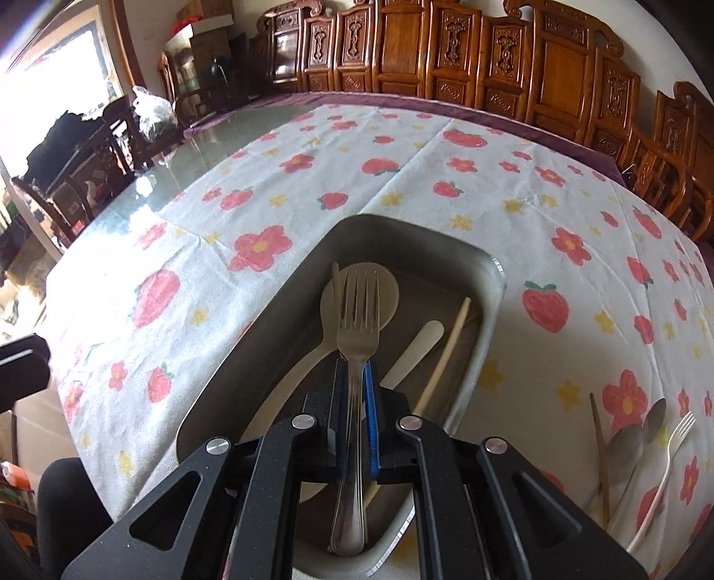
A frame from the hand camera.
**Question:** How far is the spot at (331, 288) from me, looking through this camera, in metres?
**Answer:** ~0.197 metres

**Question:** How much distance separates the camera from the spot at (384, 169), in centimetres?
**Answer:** ~33.5 centimetres

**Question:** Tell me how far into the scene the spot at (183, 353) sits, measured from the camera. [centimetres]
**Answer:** ~20.5 centimetres

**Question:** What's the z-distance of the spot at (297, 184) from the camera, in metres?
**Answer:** ~0.333 metres

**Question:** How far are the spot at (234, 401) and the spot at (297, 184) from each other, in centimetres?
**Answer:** ~28.1 centimetres

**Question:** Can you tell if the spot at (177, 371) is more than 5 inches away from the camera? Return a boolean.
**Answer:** True

